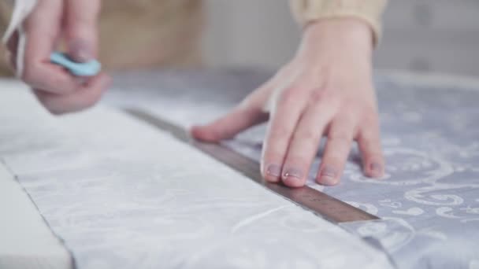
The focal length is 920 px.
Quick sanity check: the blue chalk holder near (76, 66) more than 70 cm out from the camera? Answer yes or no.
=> Yes
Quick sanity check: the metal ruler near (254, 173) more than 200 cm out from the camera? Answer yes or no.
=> No
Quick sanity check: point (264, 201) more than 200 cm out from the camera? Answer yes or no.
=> No
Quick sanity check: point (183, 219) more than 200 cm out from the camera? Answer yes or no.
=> No
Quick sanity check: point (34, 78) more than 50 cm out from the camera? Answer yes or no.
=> Yes
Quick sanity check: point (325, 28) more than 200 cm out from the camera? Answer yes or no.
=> No
